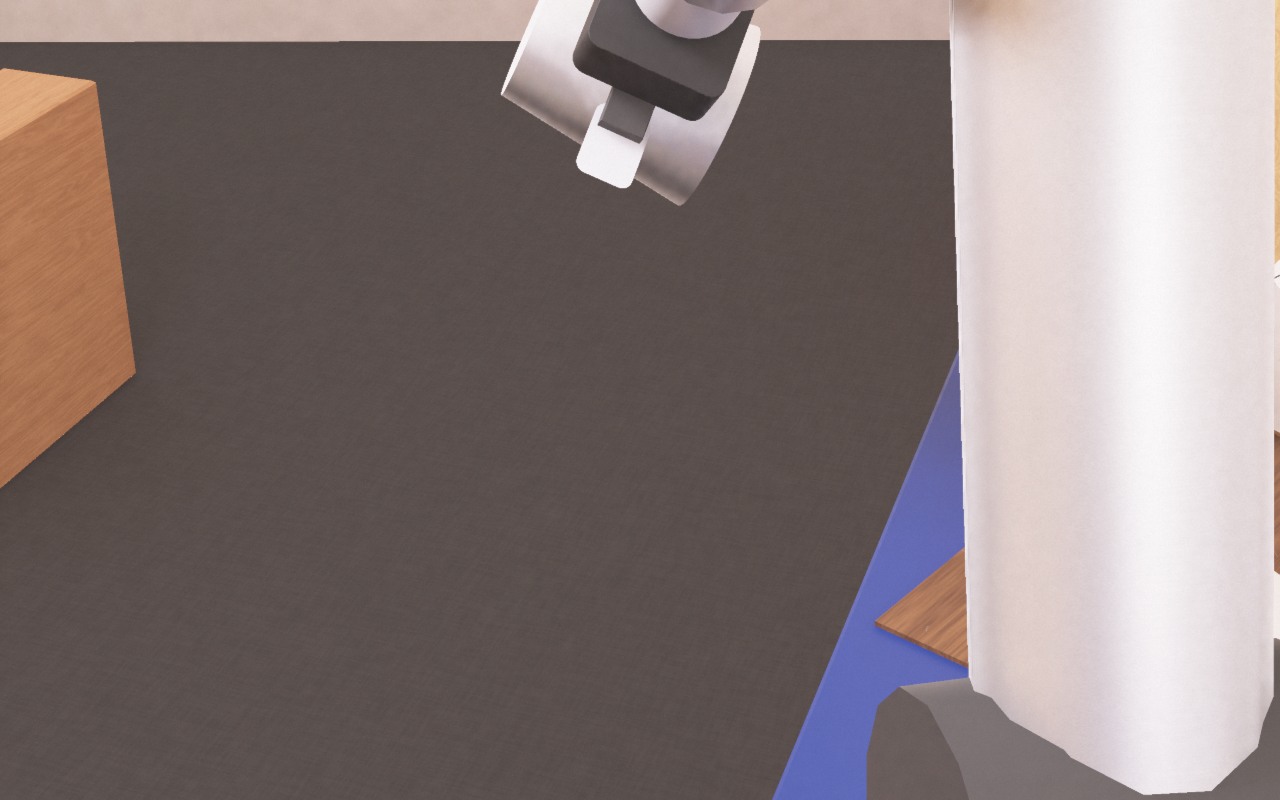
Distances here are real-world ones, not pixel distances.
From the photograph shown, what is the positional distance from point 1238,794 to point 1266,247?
0.11 metres

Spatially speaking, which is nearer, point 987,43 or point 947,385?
point 987,43

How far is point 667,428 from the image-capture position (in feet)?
8.94

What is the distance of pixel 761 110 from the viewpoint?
3791 millimetres

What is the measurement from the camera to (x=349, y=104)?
3.80 m

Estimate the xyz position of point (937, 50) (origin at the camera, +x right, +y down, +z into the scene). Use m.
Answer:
(0.631, -0.742, 4.101)

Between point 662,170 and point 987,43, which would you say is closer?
point 987,43

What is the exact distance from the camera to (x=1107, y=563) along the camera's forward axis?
0.37m

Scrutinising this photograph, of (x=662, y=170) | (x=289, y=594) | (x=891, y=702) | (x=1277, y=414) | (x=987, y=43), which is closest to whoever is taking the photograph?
(x=987, y=43)

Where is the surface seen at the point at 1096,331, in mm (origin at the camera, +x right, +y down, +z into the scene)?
(85, -13, 360)

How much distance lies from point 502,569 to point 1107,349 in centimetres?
209.0

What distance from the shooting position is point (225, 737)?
2136 millimetres

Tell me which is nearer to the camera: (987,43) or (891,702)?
(987,43)

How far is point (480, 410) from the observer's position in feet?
9.07

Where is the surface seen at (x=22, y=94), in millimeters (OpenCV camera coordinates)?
(-821, -406, 2569)

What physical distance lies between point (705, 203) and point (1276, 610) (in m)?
2.66

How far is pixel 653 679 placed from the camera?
2232mm

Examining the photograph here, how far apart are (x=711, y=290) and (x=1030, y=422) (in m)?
2.74

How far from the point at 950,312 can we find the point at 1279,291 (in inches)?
84.56

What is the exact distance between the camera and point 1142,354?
1.176 feet

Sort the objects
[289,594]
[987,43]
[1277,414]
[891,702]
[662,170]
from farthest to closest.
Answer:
[289,594], [1277,414], [662,170], [891,702], [987,43]

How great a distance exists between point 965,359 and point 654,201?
9.977 feet

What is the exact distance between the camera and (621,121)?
0.78 meters
